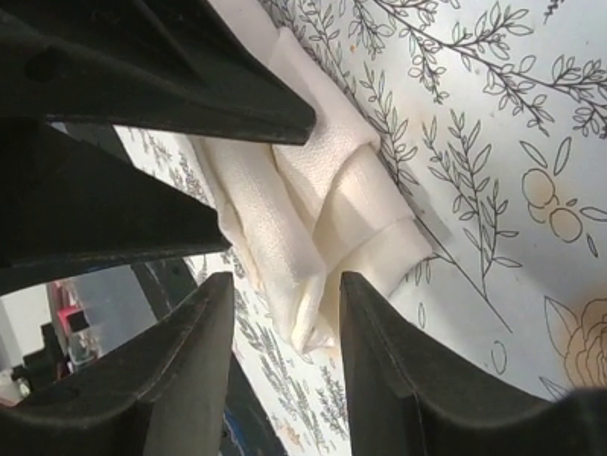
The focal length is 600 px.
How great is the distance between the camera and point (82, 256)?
0.172 meters

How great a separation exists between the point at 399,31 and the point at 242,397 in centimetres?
27.1

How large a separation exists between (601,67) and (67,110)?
111mm

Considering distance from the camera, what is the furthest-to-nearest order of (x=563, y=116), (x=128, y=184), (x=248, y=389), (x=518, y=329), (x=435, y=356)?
(x=248, y=389)
(x=128, y=184)
(x=518, y=329)
(x=563, y=116)
(x=435, y=356)

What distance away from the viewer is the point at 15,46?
107 millimetres

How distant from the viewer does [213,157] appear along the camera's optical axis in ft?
0.646

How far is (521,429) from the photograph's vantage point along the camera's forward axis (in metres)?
0.042

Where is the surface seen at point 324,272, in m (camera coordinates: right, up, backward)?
(0.007, -0.014, -0.188)

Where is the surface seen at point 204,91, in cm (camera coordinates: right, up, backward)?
(-2.4, 3.4, -14.6)

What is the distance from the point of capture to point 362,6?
0.565 ft

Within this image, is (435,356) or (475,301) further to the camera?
(475,301)

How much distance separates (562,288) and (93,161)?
146 millimetres

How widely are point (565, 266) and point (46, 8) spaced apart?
136mm

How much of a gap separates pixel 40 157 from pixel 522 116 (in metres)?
0.143

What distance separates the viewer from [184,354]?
91 mm

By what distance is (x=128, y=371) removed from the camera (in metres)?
0.084

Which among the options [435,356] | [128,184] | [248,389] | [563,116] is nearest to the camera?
[435,356]

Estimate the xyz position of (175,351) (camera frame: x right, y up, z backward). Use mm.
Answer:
(-20, -19, -92)

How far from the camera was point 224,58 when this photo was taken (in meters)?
0.163

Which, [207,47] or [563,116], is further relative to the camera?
[207,47]

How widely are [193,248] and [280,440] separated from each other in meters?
0.187

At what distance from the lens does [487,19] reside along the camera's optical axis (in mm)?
138

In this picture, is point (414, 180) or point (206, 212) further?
point (206, 212)
